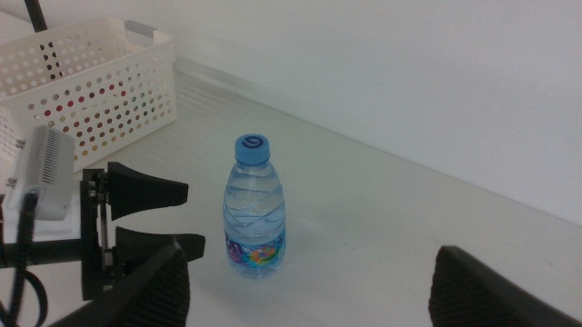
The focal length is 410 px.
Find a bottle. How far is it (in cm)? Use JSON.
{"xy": [253, 208], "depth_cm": 38.5}
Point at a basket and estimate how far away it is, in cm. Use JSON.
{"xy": [87, 78], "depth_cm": 53.7}
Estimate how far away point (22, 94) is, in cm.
47.3
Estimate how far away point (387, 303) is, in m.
0.429
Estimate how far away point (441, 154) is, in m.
0.597
